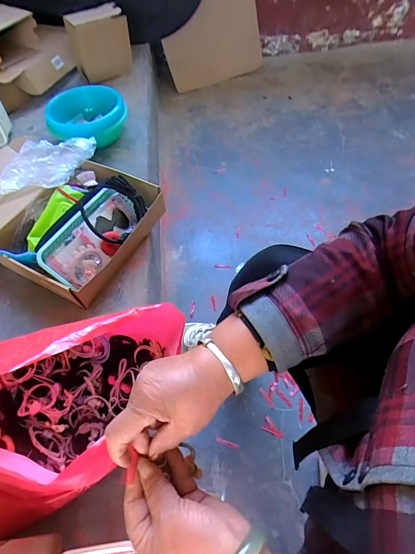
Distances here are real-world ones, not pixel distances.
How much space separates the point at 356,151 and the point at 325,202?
0.27 m

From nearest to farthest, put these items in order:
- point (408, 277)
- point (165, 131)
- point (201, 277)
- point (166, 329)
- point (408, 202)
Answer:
point (408, 277) → point (166, 329) → point (201, 277) → point (408, 202) → point (165, 131)

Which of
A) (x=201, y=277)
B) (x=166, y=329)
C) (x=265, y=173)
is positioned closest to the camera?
(x=166, y=329)

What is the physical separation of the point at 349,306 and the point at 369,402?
9.1cm

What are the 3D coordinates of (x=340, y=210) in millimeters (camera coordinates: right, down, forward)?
(439, -219, 1109)

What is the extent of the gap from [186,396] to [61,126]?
100.5cm

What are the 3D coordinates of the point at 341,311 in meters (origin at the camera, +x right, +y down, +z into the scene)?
(0.128, 0.033, 0.321)

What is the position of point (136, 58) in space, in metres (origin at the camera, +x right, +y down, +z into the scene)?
(-0.306, -0.940, 1.444)

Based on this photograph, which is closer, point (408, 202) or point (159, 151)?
point (408, 202)

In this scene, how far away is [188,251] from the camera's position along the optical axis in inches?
41.40

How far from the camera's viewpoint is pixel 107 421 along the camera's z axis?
0.52 meters

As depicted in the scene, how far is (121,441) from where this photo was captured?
10.74 inches

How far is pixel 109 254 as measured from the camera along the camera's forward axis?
0.76m

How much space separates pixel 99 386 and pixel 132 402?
0.28m

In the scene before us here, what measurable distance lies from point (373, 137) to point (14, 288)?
131.4cm

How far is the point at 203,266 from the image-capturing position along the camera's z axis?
3.310 ft

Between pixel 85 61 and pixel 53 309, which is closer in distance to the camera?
pixel 53 309

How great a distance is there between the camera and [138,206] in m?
0.81

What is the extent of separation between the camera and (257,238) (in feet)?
3.52

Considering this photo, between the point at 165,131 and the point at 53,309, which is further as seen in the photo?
the point at 165,131

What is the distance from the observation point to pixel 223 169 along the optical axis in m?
1.28

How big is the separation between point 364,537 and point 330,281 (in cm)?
20.9

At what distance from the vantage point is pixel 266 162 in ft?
4.25
